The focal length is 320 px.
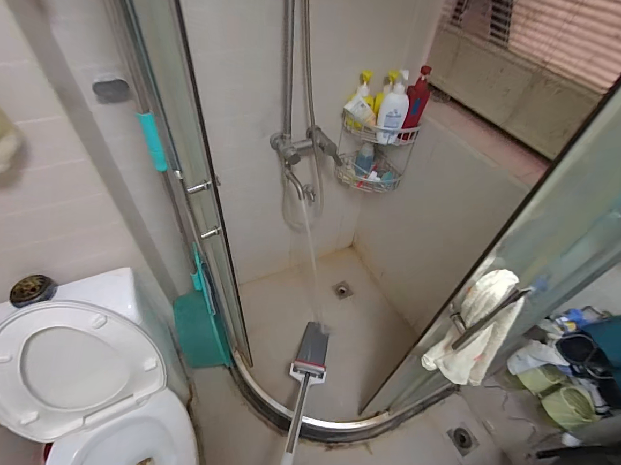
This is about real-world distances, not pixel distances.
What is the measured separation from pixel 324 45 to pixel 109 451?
5.655 ft

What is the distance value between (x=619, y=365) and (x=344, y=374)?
38.15 inches

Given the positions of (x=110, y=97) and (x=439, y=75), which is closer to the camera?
(x=110, y=97)

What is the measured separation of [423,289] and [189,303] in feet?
3.225

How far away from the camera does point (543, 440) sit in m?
0.991

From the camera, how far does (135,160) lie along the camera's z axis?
102.5 centimetres

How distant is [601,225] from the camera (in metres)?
0.682

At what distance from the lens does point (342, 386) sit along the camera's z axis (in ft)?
4.627

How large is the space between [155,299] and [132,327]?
0.259m

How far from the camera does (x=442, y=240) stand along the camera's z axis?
1.280 metres

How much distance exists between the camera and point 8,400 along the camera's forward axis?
0.766 m

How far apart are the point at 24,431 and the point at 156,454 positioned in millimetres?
426

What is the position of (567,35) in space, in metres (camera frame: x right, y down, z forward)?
(0.795, -0.610, 0.999)

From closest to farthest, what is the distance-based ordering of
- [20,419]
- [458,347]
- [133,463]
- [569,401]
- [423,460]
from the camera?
[458,347] < [20,419] < [569,401] < [133,463] < [423,460]

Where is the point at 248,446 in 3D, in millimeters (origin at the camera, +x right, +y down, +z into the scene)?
(-239, 827, 1228)

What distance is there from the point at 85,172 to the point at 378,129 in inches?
35.05

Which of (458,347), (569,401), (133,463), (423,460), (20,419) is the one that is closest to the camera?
(458,347)

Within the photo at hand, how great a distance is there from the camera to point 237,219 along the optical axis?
1436 mm

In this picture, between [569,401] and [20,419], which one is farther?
[569,401]

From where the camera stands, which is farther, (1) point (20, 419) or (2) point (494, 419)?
(2) point (494, 419)

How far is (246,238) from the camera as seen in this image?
1515 mm

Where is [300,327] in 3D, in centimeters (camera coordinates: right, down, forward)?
(-4.8, 45.9, 154.6)

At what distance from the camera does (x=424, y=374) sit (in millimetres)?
1296
